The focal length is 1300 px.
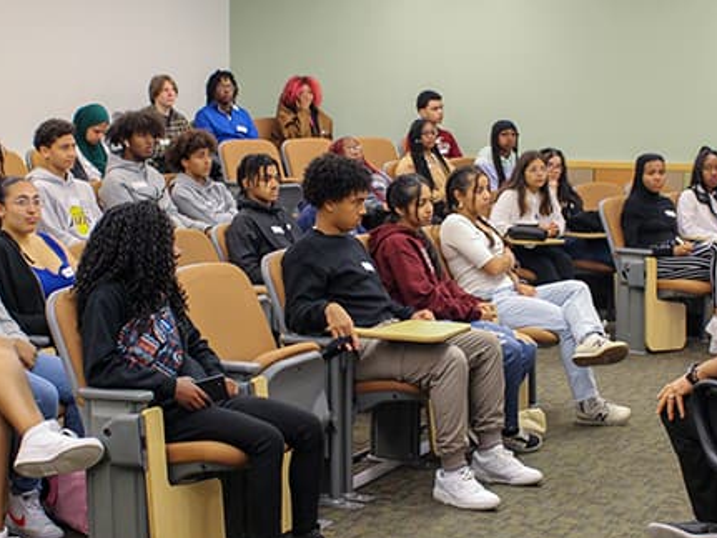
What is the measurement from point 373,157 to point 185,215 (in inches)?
124

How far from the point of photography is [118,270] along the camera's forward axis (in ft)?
11.2

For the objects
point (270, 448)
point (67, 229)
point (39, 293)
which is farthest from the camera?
point (67, 229)

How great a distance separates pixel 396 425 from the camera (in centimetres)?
459

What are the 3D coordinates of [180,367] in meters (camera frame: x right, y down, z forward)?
(-0.47, 0.26, 3.48)

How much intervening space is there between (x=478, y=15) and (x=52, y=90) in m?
3.25

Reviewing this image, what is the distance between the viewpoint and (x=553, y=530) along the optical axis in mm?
3876

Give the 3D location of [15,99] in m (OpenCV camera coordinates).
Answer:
(-2.31, -1.15, 8.90)

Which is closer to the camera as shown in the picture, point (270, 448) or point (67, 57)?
point (270, 448)

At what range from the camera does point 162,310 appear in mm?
3496

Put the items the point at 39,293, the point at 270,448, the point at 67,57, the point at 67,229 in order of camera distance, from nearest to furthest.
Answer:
the point at 270,448 < the point at 39,293 < the point at 67,229 < the point at 67,57

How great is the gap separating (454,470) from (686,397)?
3.45 ft

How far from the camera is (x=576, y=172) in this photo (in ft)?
31.9

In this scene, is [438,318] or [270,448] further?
[438,318]

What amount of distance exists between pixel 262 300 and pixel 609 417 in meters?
1.46

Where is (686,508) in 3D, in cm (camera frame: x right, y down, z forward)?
(103, 76, 405)

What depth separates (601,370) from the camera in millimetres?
6231

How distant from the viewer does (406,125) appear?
10.5m

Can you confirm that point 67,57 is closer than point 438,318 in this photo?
No

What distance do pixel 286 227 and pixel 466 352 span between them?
156 centimetres

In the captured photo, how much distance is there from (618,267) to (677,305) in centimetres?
37

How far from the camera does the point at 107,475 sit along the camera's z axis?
332 centimetres

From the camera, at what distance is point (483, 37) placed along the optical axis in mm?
10011
